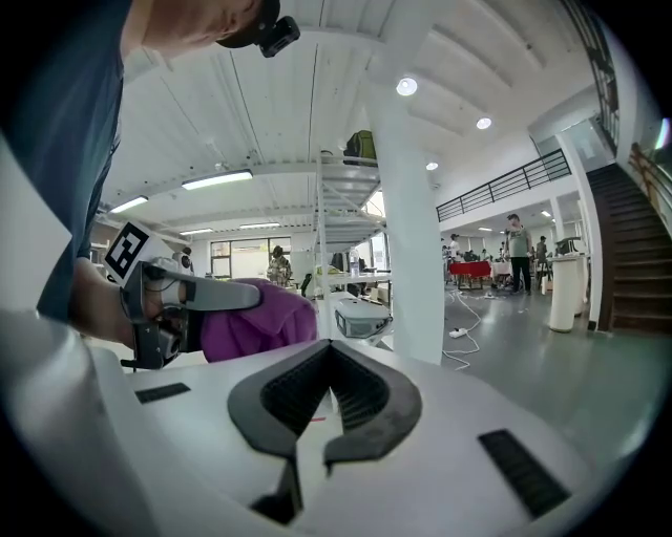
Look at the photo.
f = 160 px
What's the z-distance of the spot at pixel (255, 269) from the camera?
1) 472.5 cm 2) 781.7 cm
1

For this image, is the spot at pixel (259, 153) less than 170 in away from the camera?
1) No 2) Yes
2

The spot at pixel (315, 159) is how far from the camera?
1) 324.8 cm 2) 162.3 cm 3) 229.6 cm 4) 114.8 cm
3

